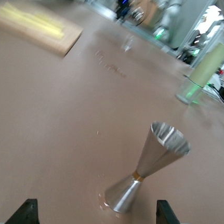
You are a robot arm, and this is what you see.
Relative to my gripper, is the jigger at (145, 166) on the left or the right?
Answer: Right
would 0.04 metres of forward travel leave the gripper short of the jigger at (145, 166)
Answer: Yes
